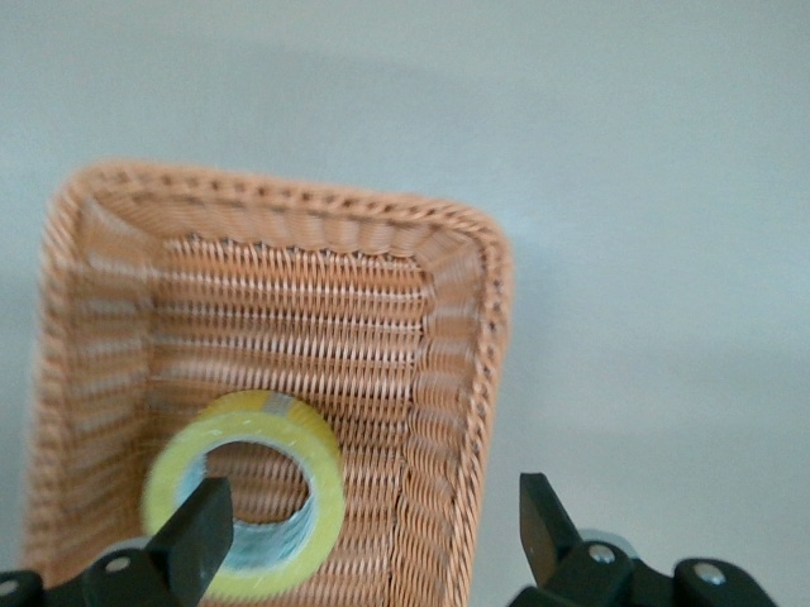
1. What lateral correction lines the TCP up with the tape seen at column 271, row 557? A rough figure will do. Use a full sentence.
The TCP must translate sideways to align with the tape seen at column 271, row 557, by 3 inches to the left.
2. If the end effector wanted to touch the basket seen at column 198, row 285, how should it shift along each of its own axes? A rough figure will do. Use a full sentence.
Measured from the fingertips in the end effector's frame, the basket seen at column 198, row 285 lies 5 inches to the left, 2 inches up and 6 inches forward.
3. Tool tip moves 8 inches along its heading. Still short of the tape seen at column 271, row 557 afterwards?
No.
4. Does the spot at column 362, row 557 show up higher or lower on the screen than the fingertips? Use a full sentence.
The spot at column 362, row 557 is lower in the frame.
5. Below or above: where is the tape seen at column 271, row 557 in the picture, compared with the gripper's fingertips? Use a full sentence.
The tape seen at column 271, row 557 appears below the gripper's fingertips in the picture.
